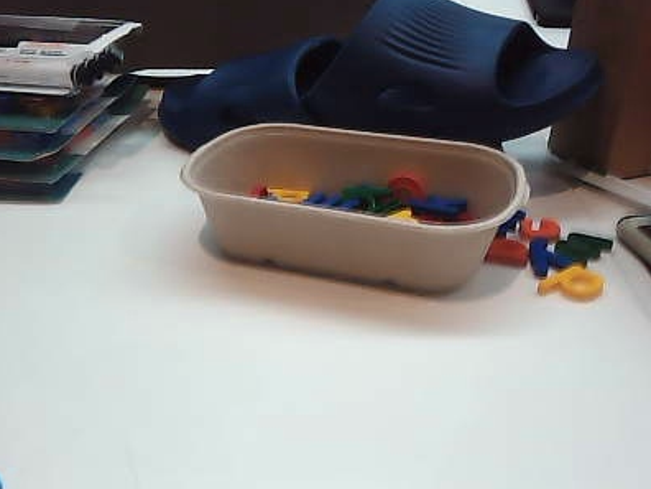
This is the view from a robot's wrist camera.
What's the camera's distance to the point at (36, 351)? No need to be exact. Use a full sentence.
Answer:
The estimated depth of the point at (36, 351) from the camera is 358 mm.
The point at (28, 264) is how far from the point at (273, 349)? No need to be exact. Use a full sentence.
Answer:
The distance separating the point at (273, 349) and the point at (28, 264) is roughly 168 mm.
In terms of distance from the camera, by what margin does the point at (28, 264) exceed the point at (273, 349)? No need to be exact. Use a full sentence.
Answer:
Along the depth axis, the point at (28, 264) lies beyond the point at (273, 349) by 69 mm.
How much distance lies between the point at (36, 351) and the point at (572, 275), point to point? No need to be exact. Use a full sentence.
Answer:
The straight-line distance between the point at (36, 351) and the point at (572, 275) is 283 mm.
